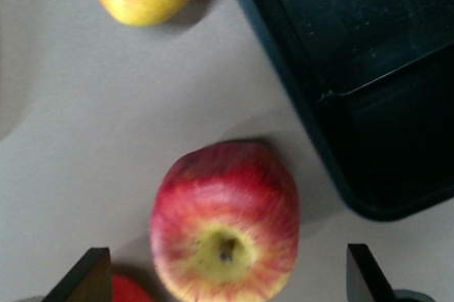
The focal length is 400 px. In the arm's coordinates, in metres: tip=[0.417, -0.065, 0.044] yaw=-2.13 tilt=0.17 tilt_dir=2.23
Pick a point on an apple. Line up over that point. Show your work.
Apple: pixel (223, 237)
Going straight down, the gripper lands at: (231, 254)
Error right in the image ≈ -0.003 m
Error up in the image ≈ 0.008 m
Image right, in the arm's axes = (cos(yaw), sin(yaw)) = (cos(-2.13), sin(-2.13)) = (-0.531, -0.848)
Image up, in the arm's axes = (-sin(yaw), cos(yaw)) = (0.848, -0.531)
Move = error right × image right + error up × image up = -0.003 × (-0.531, -0.848) + 0.008 × (0.848, -0.531) = (0.008, -0.002) m
Goal = tip + move = (0.417, -0.065) + (0.008, -0.002) = (0.425, -0.067) m
Distance to move = √(0.008² + (-0.002)²) = 0.008 m
Lined up before moving (within 0.02 m)? 0.008 < 0.02, so yes
